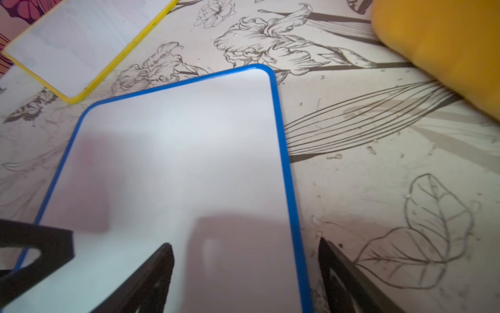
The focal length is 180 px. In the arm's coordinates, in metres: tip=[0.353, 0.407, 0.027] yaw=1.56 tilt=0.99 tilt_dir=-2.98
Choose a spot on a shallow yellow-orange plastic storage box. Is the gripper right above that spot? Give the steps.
Shallow yellow-orange plastic storage box: pixel (445, 34)
Where the gripper would land: (252, 254)
Offset right in the image ≈ 0.122 m
Offset up in the image ≈ 0.102 m
Image right, in the arm's axes = (cos(yaw), sin(yaw)) = (cos(1.56), sin(1.56)) = (0.011, 1.000)
Image up, in the arm's axes = (-sin(yaw), cos(yaw)) = (-1.000, 0.011)
Move = offset right × image right + offset up × image up = 0.122 × (0.011, 1.000) + 0.102 × (-1.000, 0.011) = (-0.101, 0.123) m
Goal = tip + move = (0.353, 0.407) + (-0.101, 0.123) = (0.252, 0.530) m
Length of the move = √((-0.101)² + 0.123²) = 0.159 m
Lined up (within 0.02 m)? 0.159 ≥ 0.02, so no
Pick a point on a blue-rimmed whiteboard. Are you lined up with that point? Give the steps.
Blue-rimmed whiteboard: pixel (174, 167)
Where the gripper would land: (252, 254)
Offset right in the image ≈ -0.064 m
Offset up in the image ≈ 0.057 m
Image right, in the arm's axes = (cos(yaw), sin(yaw)) = (cos(1.56), sin(1.56)) = (0.011, 1.000)
Image up, in the arm's axes = (-sin(yaw), cos(yaw)) = (-1.000, 0.011)
Move = offset right × image right + offset up × image up = -0.064 × (0.011, 1.000) + 0.057 × (-1.000, 0.011) = (-0.058, -0.063) m
Goal = tip + move = (0.353, 0.407) + (-0.058, -0.063) = (0.295, 0.344) m
Length of the move = √((-0.058)² + (-0.063)²) = 0.086 m
Lined up (within 0.02 m)? 0.086 ≥ 0.02, so no
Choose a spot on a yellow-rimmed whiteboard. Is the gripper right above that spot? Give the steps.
Yellow-rimmed whiteboard: pixel (70, 49)
Where the gripper would land: (252, 254)
Offset right in the image ≈ -0.277 m
Offset up in the image ≈ 0.255 m
Image right, in the arm's axes = (cos(yaw), sin(yaw)) = (cos(1.56), sin(1.56)) = (0.011, 1.000)
Image up, in the arm's axes = (-sin(yaw), cos(yaw)) = (-1.000, 0.011)
Move = offset right × image right + offset up × image up = -0.277 × (0.011, 1.000) + 0.255 × (-1.000, 0.011) = (-0.258, -0.274) m
Goal = tip + move = (0.353, 0.407) + (-0.258, -0.274) = (0.095, 0.133) m
Length of the move = √((-0.258)² + (-0.274)²) = 0.376 m
Lined up (within 0.02 m)? 0.376 ≥ 0.02, so no
